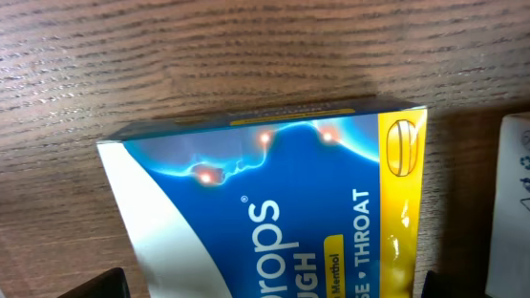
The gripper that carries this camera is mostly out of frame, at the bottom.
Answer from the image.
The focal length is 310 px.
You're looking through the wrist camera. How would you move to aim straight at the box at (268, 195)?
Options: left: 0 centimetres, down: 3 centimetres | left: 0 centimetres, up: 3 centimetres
left: 0 centimetres, up: 3 centimetres

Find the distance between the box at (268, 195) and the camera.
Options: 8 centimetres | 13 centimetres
8 centimetres

